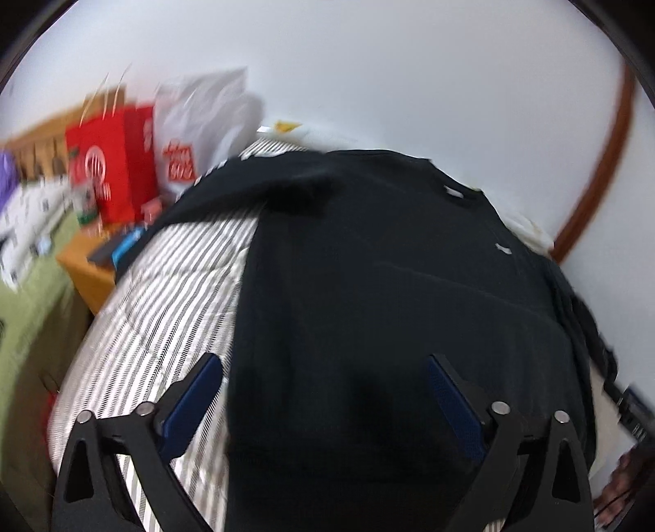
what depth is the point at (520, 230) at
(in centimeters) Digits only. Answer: 55
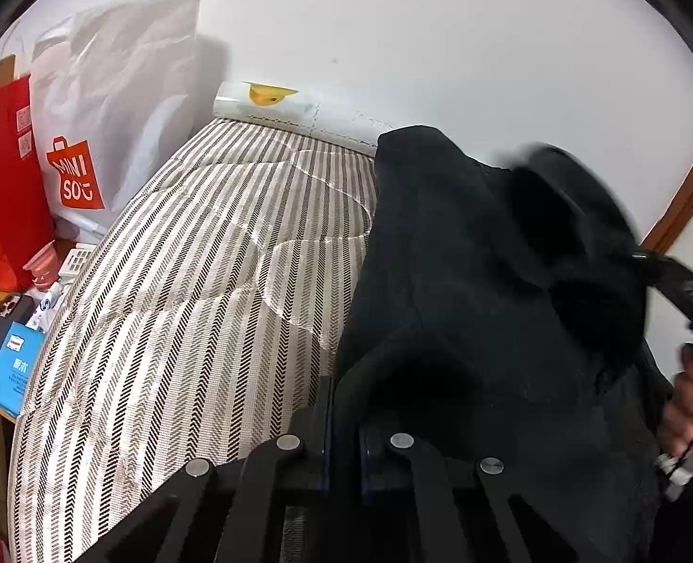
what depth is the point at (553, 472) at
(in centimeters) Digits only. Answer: 11
